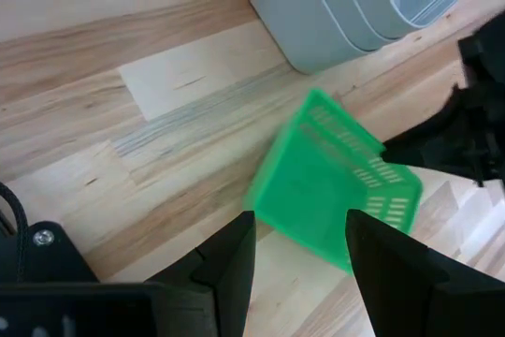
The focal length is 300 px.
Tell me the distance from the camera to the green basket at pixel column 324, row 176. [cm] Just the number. 29.4
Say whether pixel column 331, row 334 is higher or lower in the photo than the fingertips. lower
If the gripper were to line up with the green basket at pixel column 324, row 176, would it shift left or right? right
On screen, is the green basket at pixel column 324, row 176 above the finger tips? yes
